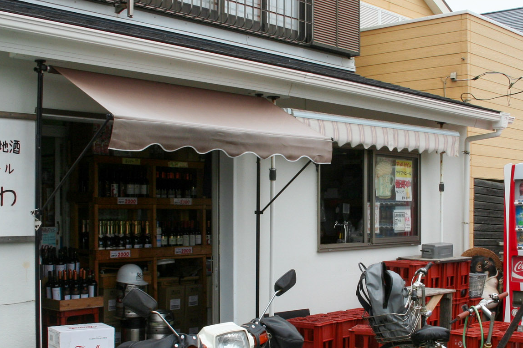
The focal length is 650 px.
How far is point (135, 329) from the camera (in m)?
7.254
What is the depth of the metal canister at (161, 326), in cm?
704.7
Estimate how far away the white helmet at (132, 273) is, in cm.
749.6
